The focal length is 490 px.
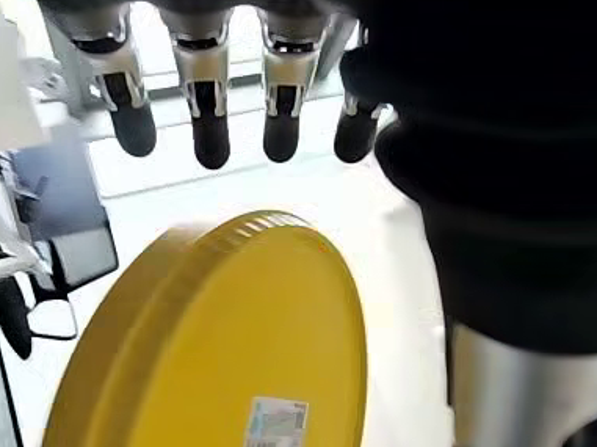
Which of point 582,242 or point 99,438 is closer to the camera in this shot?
point 582,242

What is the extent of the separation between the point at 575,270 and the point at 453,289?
0.02 metres

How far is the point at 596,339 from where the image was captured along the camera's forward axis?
2.61 inches

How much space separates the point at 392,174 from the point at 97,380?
0.347 ft

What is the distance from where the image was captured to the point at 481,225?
0.07 m

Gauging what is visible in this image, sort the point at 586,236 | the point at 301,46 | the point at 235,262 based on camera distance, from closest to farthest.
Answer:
the point at 586,236 < the point at 301,46 < the point at 235,262

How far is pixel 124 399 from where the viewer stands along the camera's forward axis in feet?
0.44

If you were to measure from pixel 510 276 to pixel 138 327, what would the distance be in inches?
4.34

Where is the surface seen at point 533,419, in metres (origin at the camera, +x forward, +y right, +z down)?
(0.071, 0.035, 0.029)

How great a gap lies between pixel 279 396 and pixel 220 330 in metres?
0.07

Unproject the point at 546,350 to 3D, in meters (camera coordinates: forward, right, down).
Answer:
(0.068, 0.034, 0.018)

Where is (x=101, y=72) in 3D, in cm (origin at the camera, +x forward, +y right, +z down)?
(14.9, -6.0, -4.6)

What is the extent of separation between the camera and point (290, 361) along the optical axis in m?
0.23

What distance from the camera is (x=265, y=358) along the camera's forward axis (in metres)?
0.22

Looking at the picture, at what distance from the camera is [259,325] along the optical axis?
0.21 m

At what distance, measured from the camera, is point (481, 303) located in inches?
2.73

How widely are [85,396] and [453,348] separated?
0.10 meters

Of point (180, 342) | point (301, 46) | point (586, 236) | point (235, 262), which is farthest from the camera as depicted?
point (235, 262)

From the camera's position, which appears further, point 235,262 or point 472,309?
point 235,262

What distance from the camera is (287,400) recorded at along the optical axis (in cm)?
23.7

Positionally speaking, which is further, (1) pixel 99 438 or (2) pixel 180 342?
(2) pixel 180 342

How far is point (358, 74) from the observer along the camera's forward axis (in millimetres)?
75

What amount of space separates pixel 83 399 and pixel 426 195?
4.48 inches
